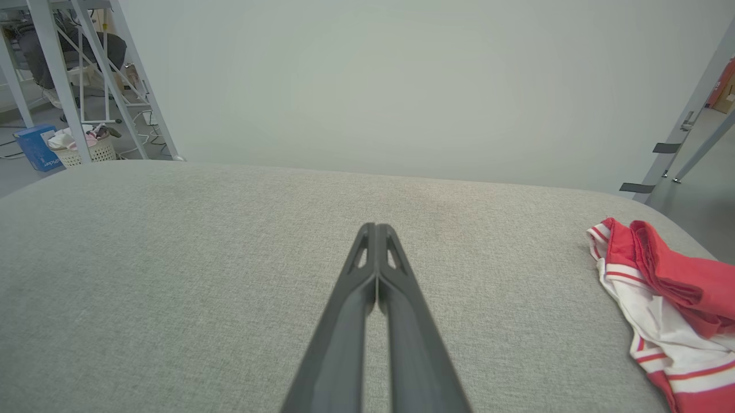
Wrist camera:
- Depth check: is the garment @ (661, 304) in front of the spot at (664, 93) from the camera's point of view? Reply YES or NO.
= YES
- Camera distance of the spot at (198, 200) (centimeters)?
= 38.9
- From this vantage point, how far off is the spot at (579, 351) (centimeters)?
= 21.0
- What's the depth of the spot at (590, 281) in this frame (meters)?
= 0.269
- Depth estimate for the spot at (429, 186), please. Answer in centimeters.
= 44.0
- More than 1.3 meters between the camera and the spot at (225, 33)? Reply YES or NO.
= NO
